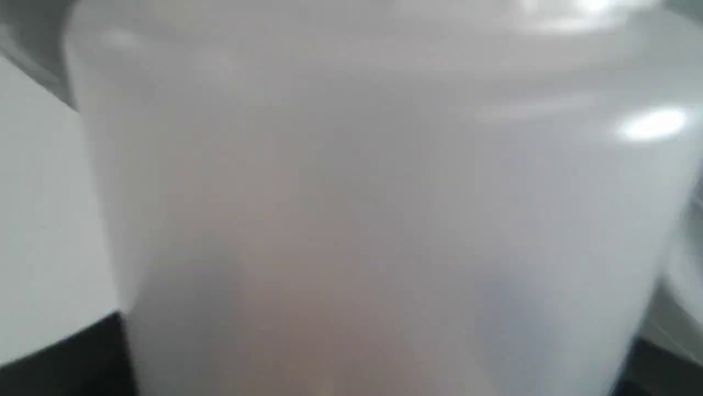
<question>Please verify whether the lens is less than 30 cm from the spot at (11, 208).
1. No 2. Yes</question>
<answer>1. No</answer>
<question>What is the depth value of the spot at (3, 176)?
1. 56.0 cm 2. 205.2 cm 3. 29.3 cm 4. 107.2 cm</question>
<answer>1. 56.0 cm</answer>
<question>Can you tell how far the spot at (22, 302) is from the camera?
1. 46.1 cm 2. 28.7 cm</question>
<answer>1. 46.1 cm</answer>
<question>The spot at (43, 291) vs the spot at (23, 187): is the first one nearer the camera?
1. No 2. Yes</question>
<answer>2. Yes</answer>
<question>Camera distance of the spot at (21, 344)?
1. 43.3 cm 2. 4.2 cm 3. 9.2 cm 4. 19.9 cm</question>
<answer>1. 43.3 cm</answer>
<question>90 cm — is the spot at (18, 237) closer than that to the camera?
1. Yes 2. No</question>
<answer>1. Yes</answer>
